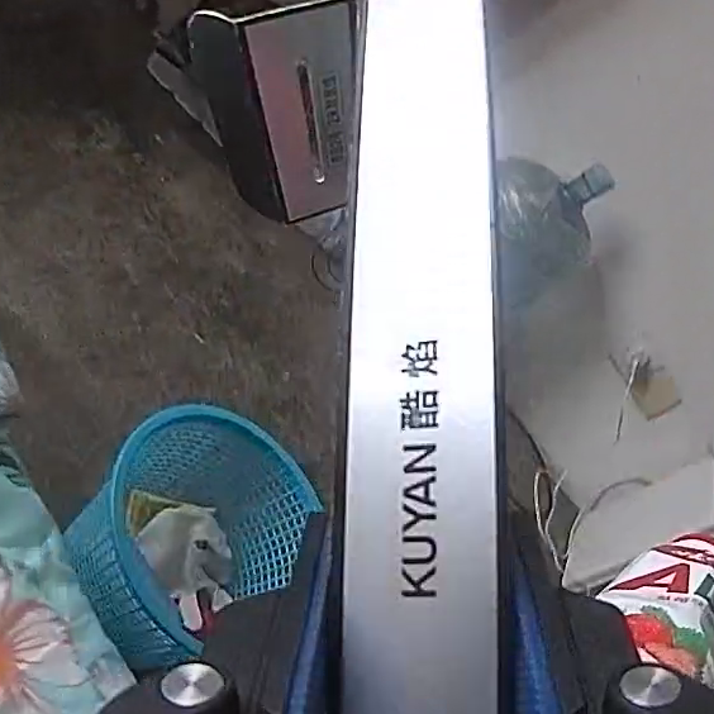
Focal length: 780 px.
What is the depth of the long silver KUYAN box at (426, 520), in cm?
10.3
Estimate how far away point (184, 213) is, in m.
1.160
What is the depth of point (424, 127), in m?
0.129
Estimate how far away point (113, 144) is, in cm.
109.6
